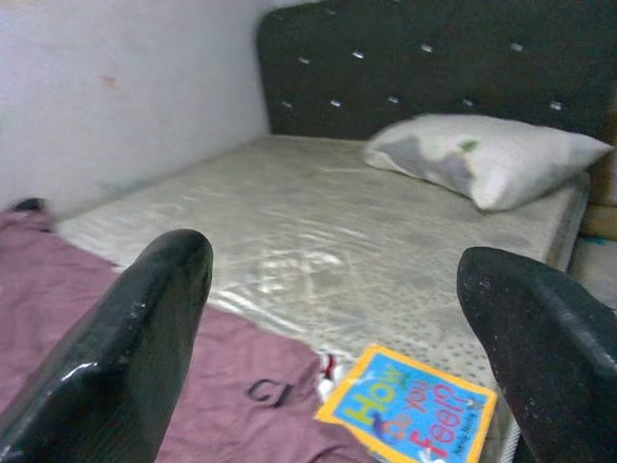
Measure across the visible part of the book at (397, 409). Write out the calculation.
True span: about 18.1 cm
Opposite edges: (336, 385), (483, 444)
Apparent span = sqrt((483 - 336)^2 + (444 - 385)^2) = 158 px
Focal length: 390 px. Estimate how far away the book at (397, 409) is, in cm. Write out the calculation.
Depth = focal length * true span / apparent span = 390 * 18.1 / 158 = 44.7 cm
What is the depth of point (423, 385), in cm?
51.6
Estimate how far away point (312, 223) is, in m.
1.014
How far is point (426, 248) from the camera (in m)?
0.839
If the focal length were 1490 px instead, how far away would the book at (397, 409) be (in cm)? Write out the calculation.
Depth = focal length * true span / apparent span = 1490 * 18.1 / 158 = 170.7 cm
